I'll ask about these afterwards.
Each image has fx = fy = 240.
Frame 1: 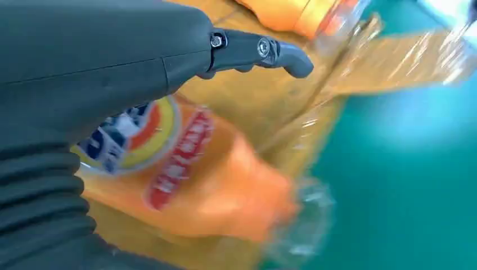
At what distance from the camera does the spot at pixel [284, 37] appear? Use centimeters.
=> ~24.1 cm.
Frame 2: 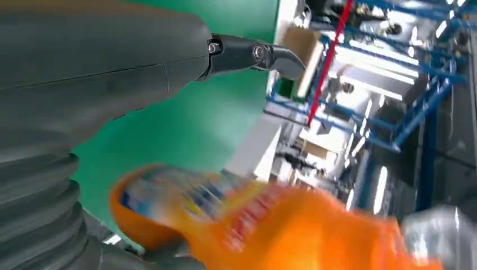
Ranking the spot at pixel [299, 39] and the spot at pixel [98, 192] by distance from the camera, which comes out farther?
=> The spot at pixel [299, 39].
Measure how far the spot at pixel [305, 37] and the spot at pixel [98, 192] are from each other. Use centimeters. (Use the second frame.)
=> ~92.4 cm.
